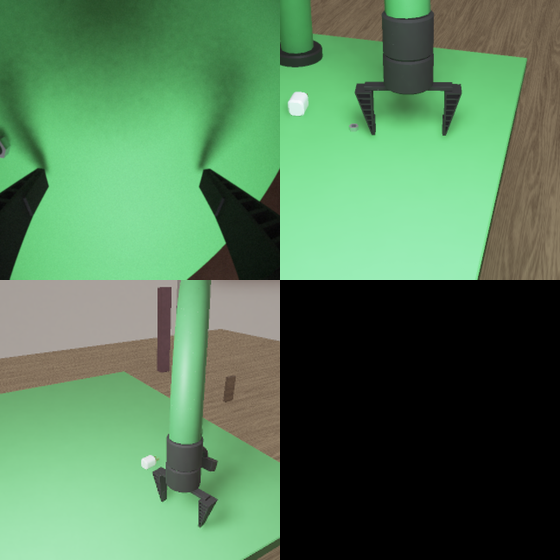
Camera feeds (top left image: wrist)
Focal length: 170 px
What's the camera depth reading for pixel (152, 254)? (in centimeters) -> About 15.0 cm
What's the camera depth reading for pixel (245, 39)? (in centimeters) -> About 7.9 cm
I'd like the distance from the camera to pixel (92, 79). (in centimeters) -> About 8.2 cm
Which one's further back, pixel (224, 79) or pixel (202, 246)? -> Pixel (202, 246)
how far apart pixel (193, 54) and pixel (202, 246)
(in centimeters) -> About 18.0 cm
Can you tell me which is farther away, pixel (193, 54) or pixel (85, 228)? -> Pixel (85, 228)
